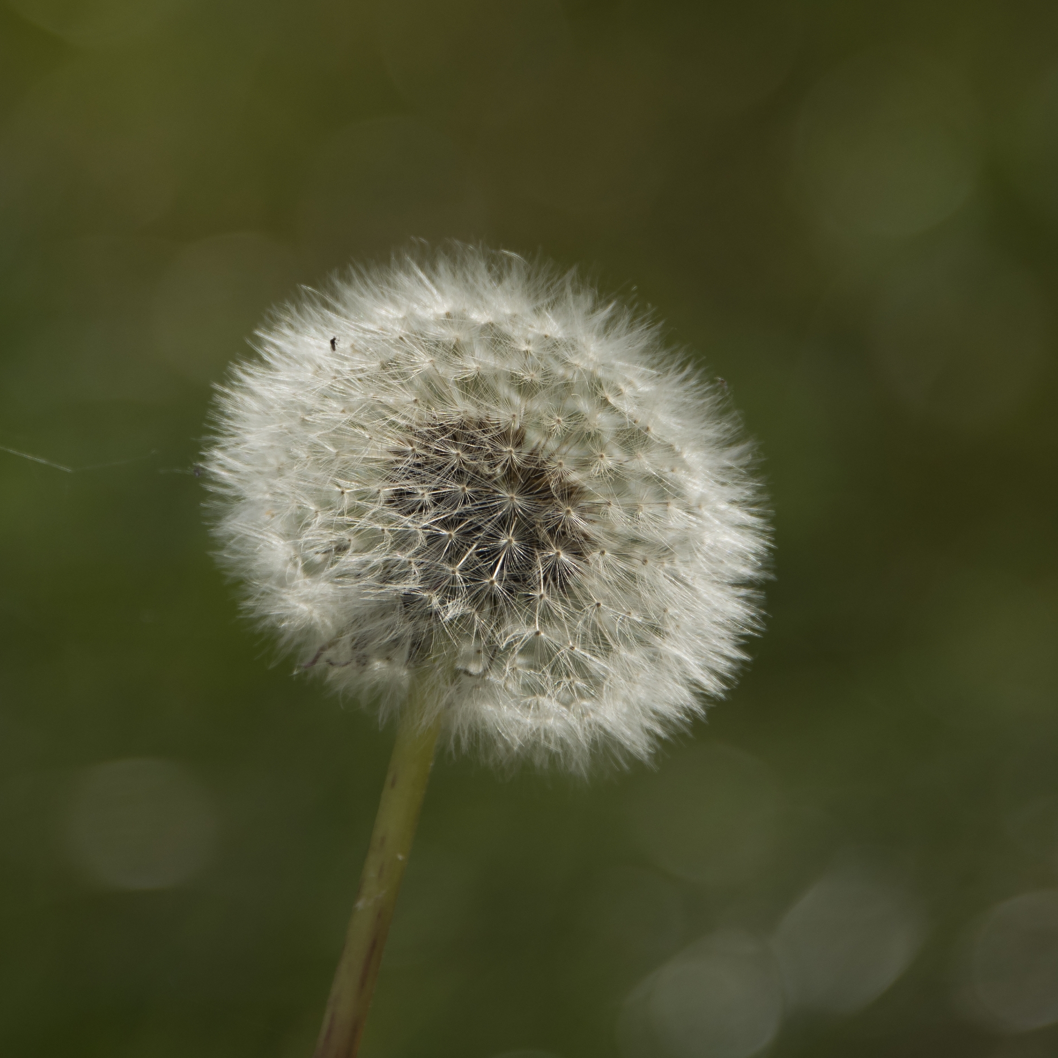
Let me check the distance from the dandelion seed at pixel (488, 506) to the surface at (489, 437). [mm] Leave out the unit.
5
what is distance between the surface at (294, 630) and the surface at (531, 692)
[mm] Leave out the unit.
18
How far from the camera would you say the dandelion seed at pixel (488, 506) is? [mm] Leave out the unit.
107
What's the distance from my viewpoint to the surface at (294, 630)? [mm] Leave out the unit.
108
What depth would a depth sensor at the camera report for the surface at (531, 692)? [mm] Leave out the unit.
108
